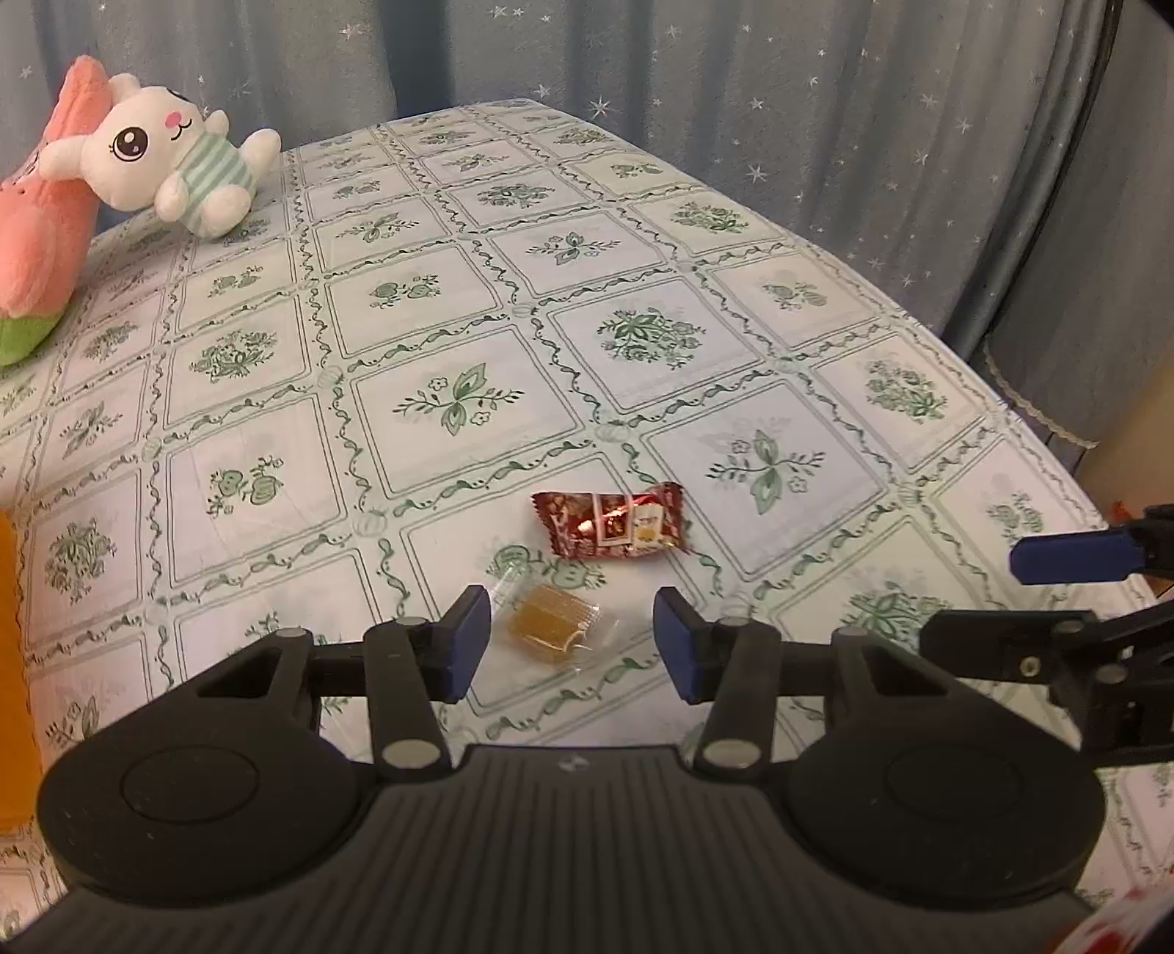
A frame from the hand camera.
- Is less or more of the white bunny plush found on the photo's left half than on its right half?
= more
- Scanning the photo from left to right, which object comes up first: the white bunny plush or the red snack packet at (613, 523)?
= the white bunny plush
- If they were exactly equal in size, which would fill more of the frame: the white bunny plush or the red snack packet at (613, 523)?
= the red snack packet
- Trimming the image upward from its lower edge, which of the red snack packet at (613, 523) or the white bunny plush is the last to be trimmed off?
= the white bunny plush
